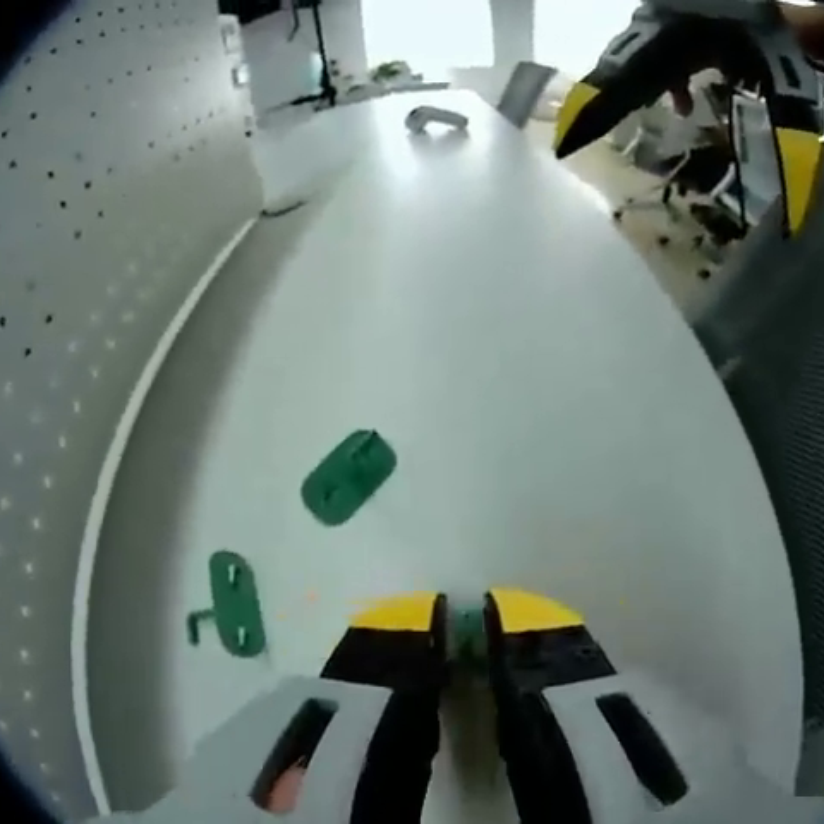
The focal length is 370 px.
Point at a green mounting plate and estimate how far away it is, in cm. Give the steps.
Location: (357, 467)
Edges: (328, 456), (368, 497)
Size in pixels = √((368 - 328)² + (497 - 456)²) = 57 px
Real size ≈ 2.4 cm
Depth = focal length × real size / size in pixels = 370 × 2.4 / 57 = 15.6 cm
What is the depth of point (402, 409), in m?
0.17
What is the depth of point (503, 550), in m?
0.14
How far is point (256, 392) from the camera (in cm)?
18.5
